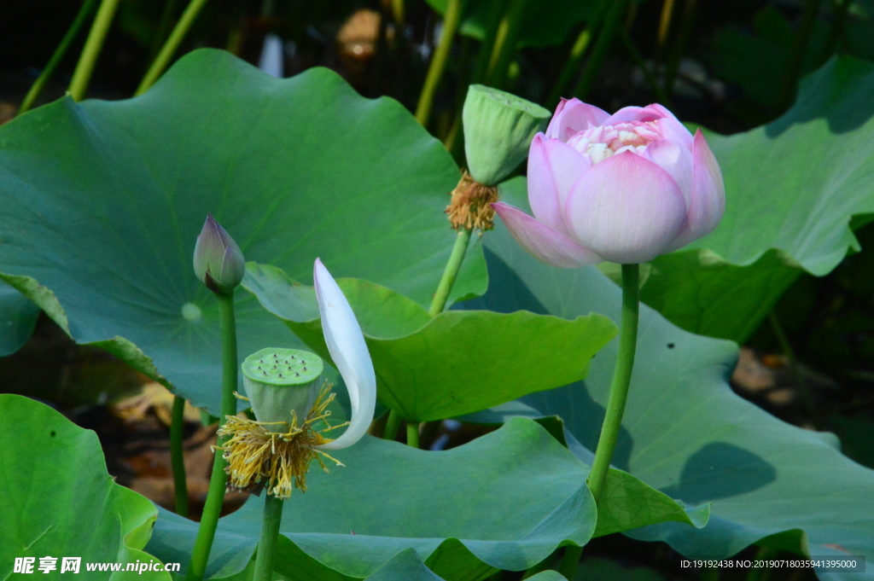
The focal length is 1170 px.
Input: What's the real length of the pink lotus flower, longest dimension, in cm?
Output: 15.0 cm.
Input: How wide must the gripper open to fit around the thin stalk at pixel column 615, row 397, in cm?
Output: 0.9 cm.
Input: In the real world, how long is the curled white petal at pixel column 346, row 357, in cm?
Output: 10.9 cm.
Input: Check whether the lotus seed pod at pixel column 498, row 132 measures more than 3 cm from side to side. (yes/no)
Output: Yes.
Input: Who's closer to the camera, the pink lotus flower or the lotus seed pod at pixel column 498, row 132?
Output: The pink lotus flower.
